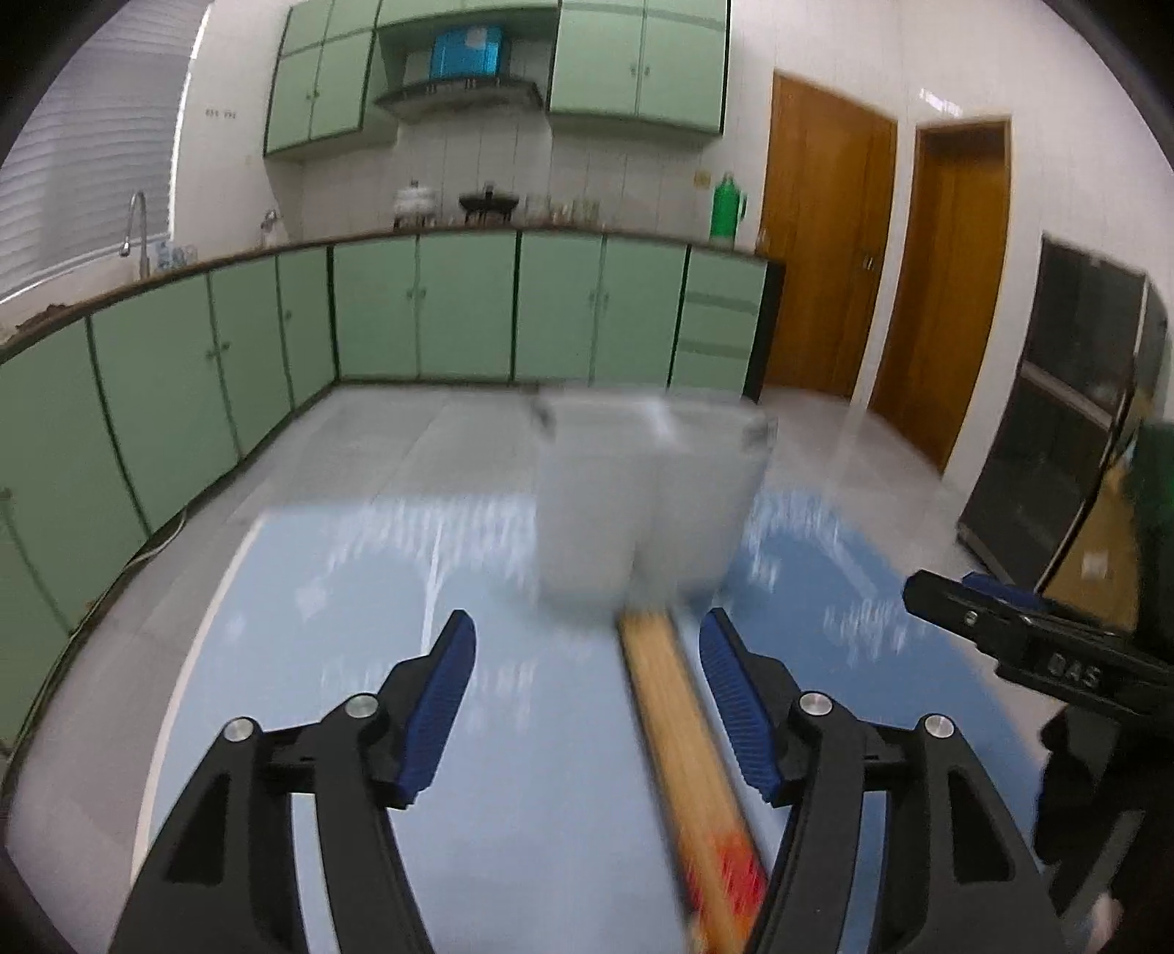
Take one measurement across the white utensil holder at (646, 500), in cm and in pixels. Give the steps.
True span ≈ 14.0 cm
Edges: (536, 502), (752, 506)
Apparent span = √((752 - 536)² + (506 - 502)²) = 216 px
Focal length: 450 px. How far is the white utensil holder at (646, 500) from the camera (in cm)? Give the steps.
Distance from the camera = focal length · true span / apparent span = 450 · 14.0 / 216 = 29.2 cm
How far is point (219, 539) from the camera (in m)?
1.00
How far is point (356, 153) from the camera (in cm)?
176.8
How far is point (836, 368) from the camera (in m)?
2.52
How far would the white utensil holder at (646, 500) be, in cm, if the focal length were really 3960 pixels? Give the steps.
Distance from the camera = focal length · true span / apparent span = 3960 · 14.0 / 216 = 256.7 cm
